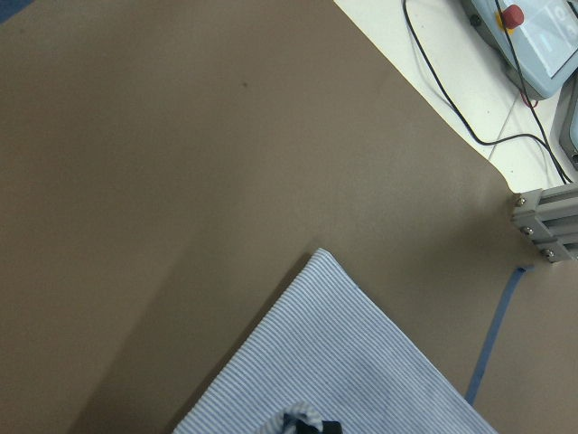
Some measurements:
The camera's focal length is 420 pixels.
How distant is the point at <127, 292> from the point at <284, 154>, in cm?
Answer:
13.4 centimeters
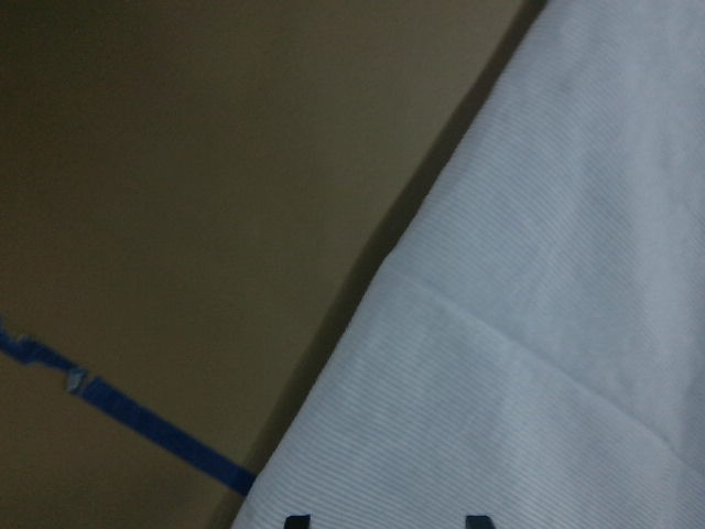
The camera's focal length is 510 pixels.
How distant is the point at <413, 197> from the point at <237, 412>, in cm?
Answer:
11.9 centimeters
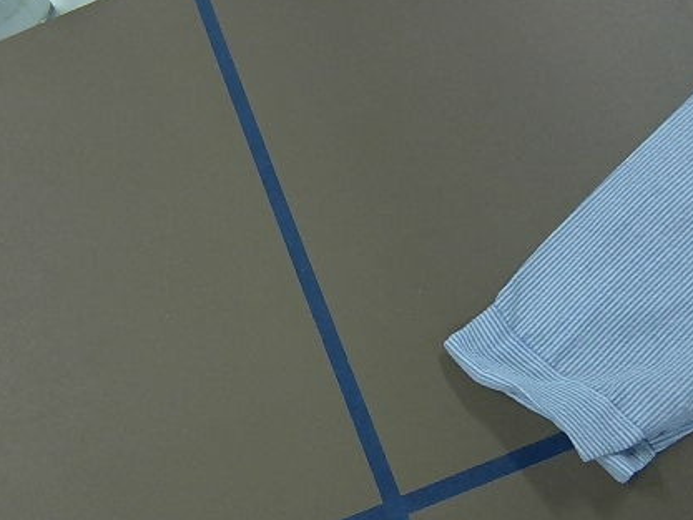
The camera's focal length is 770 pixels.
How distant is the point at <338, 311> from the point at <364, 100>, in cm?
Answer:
14.0 centimeters
